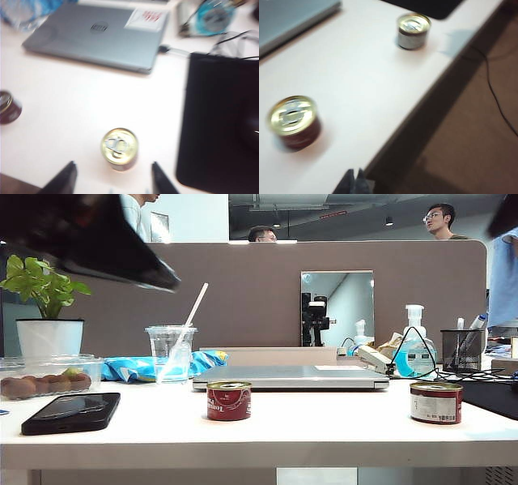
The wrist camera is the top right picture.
Could you estimate how far the closed silver laptop @ (268, 20) is from the fingertips of the gripper, in m? Reply in plain English.
Answer: Distance from the claw tips to the closed silver laptop @ (268, 20) is estimated at 0.395 m.
